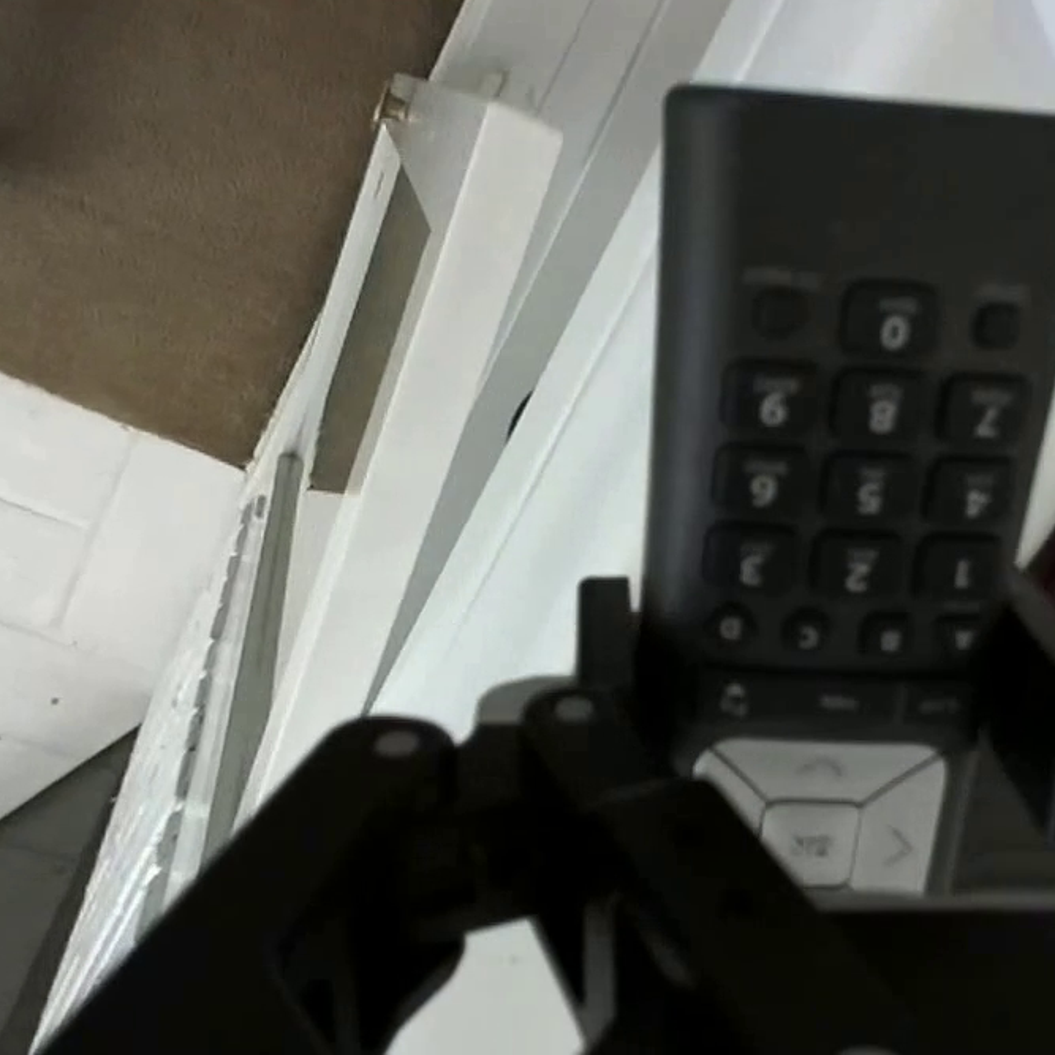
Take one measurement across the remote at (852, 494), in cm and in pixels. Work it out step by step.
Real size ≈ 4.5 cm
Opposite edges: (650, 478), (1024, 509)
Size in the image = sqrt((1024 - 650)^2 + (509 - 478)^2) = 375 px
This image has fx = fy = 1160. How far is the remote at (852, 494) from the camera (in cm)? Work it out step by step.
Depth = focal length * real size / size in the image = 1160 * 4.5 / 375 = 13.9 cm
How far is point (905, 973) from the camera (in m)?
0.09
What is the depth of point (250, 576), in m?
1.06
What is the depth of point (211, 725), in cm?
87.8
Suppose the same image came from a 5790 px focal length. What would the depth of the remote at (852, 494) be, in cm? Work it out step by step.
Depth = focal length * real size / size in the image = 5790 * 4.5 / 375 = 69.5 cm
